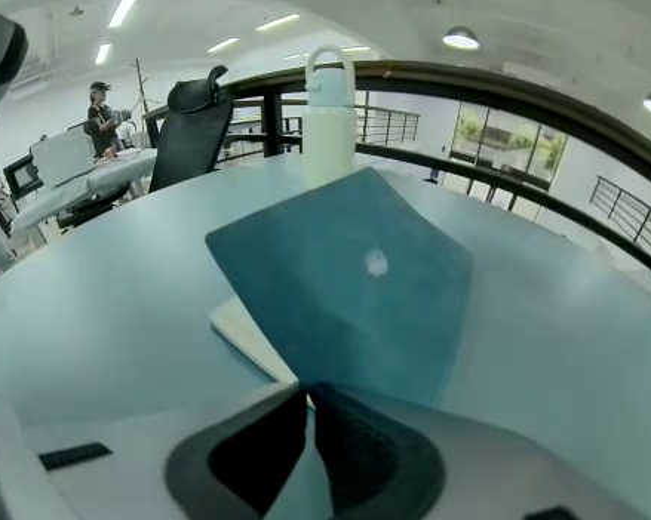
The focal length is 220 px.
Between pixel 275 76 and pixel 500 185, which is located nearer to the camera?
pixel 500 185

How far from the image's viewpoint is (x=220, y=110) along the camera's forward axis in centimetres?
62.2

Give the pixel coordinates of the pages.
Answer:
(255, 332)

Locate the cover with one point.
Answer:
(356,285)

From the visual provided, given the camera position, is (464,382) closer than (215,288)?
Yes

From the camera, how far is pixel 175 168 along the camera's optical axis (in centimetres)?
72.4

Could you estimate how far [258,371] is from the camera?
12.1 cm

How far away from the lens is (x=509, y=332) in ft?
0.484

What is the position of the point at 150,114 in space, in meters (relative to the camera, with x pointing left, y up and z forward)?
(1.228, 1.056, 1.171)

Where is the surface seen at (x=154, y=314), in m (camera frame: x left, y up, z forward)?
(0.135, -0.043, 0.146)

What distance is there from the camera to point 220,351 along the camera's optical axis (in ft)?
0.423

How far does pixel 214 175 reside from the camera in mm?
445

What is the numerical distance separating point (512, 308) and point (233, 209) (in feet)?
1.137

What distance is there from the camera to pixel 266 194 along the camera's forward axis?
343mm

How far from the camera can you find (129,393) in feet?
0.314

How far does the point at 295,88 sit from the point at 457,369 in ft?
2.594

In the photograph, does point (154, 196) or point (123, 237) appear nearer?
point (123, 237)

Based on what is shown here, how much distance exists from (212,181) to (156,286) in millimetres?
307

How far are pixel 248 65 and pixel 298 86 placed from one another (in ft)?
17.548
